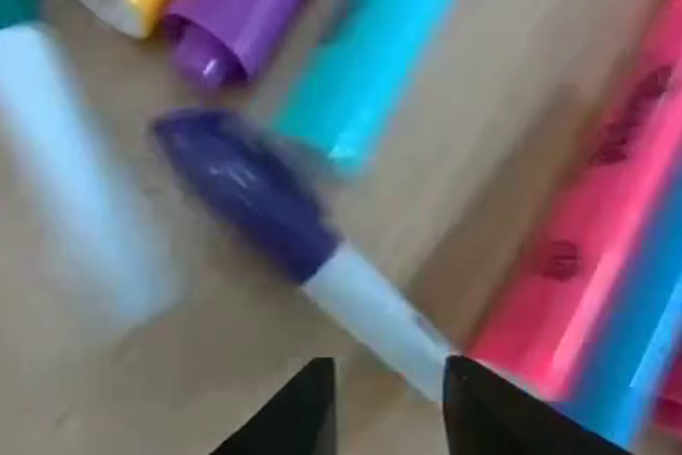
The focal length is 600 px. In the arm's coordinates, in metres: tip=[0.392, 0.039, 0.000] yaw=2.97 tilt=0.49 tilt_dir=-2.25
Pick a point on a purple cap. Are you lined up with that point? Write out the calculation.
Purple cap: at (308, 262)
Where the gripper would land: (383, 388)
Error right in the picture ≈ -0.018 m
Error up in the picture ≈ 0.023 m
Picture right, in the arm's axes = (cos(yaw), sin(yaw)) = (cos(2.97), sin(2.97)) = (-0.985, 0.171)
Picture up, in the arm's axes = (-sin(yaw), cos(yaw)) = (-0.171, -0.985)
Move = error right × picture right + error up × picture up = -0.018 × (-0.985, 0.171) + 0.023 × (-0.171, -0.985) = (0.014, -0.026) m
Target = tip + move = (0.392, 0.039) + (0.014, -0.026) = (0.406, 0.013) m
Distance to move = √(0.014² + (-0.026)²) = 0.030 m
Lined up (within 0.02 m)? 0.030 ≥ 0.02, so no
